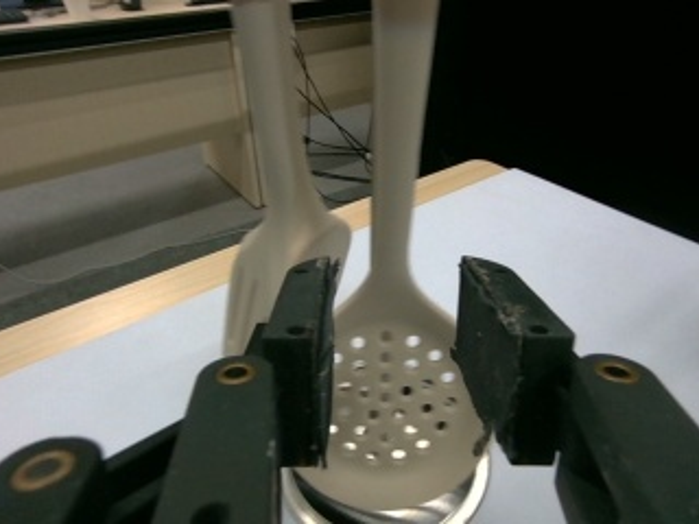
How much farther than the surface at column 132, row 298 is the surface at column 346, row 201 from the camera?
roughly 1.39 meters

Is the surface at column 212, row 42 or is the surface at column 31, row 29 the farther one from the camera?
the surface at column 212, row 42

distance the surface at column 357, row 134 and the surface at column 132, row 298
roughly 1.75 meters

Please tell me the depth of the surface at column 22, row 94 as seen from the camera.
roughly 1.28 meters

